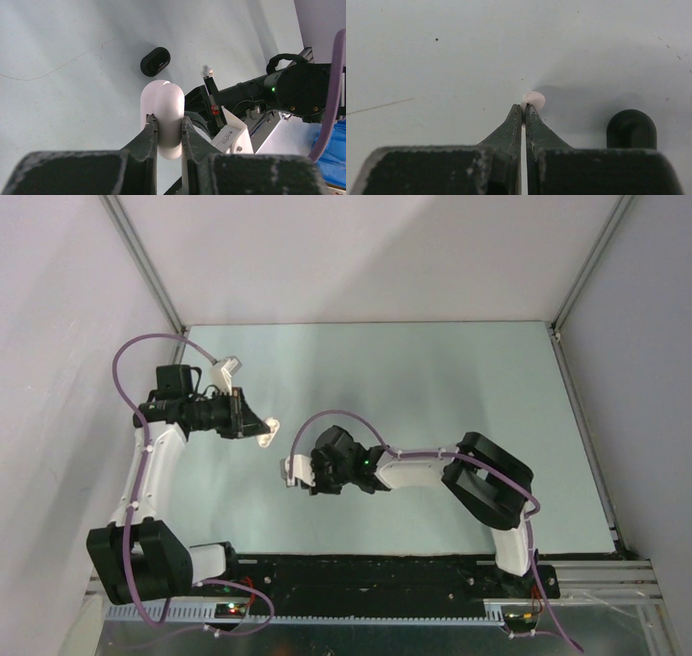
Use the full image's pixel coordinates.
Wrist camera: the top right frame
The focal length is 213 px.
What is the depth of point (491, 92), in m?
0.160
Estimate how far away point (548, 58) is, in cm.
16.7
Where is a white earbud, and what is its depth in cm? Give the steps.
Position in the image: (533, 99)
Endpoints: (521, 101), (545, 101)
Apparent span = 545 - 521 = 24 px
True span ~ 1.9 cm
Depth = focal length * true span / apparent span = 213 * 1.9 / 24 = 16.9 cm
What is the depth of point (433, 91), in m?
0.152
